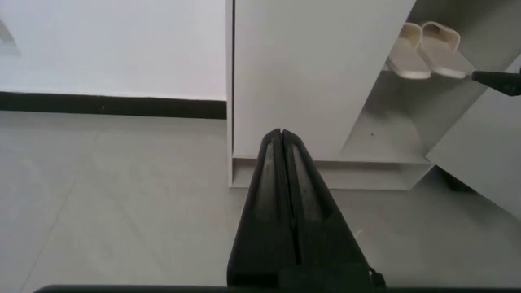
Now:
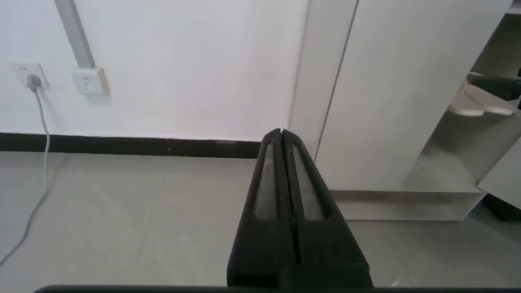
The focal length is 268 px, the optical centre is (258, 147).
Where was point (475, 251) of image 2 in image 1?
[418, 223]
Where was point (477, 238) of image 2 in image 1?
[424, 209]
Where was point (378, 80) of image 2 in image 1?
[281, 28]
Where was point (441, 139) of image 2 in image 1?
[401, 102]
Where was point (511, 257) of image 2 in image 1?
[454, 229]
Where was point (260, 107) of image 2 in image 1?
[193, 61]
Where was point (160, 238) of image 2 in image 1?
[82, 202]
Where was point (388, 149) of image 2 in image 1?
[314, 113]
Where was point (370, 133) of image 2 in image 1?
[287, 94]
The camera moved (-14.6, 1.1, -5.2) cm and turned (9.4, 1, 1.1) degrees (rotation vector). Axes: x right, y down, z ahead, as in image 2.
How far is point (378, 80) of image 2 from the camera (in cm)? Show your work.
Match in image 1: (281, 28)
Lens distortion: small
Without the rotation = (281, 28) rotated by (-9.4, -1, -1.1) degrees = (273, 77)
Disparity in x = 273 - 378 = -105 px
Pixels from centre = 273 - 258 = 15 px
Depth = (focal length · move right - pixels from centre · move ahead) / disparity = (268 · (-14.6) - 15 · (-5.2)) / (-105) = (-3912.8 - (-78)) / (-105) = -3834.8 / (-105) = 36.5 cm
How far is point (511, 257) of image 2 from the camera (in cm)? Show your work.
Match in image 1: (454, 229)
Lens distortion: small
Without the rotation = (454, 229) rotated by (-9.4, -1, -1.1) degrees = (461, 275)
Disparity in x = 461 - 511 = -50 px
Pixels from centre = 461 - 258 = 203 px
Depth = (focal length · move right - pixels from centre · move ahead) / disparity = (268 · (-14.6) - 203 · (-5.2)) / (-50) = (-3912.8 - (-1055.6)) / (-50) = -2857.2 / (-50) = 57.1 cm
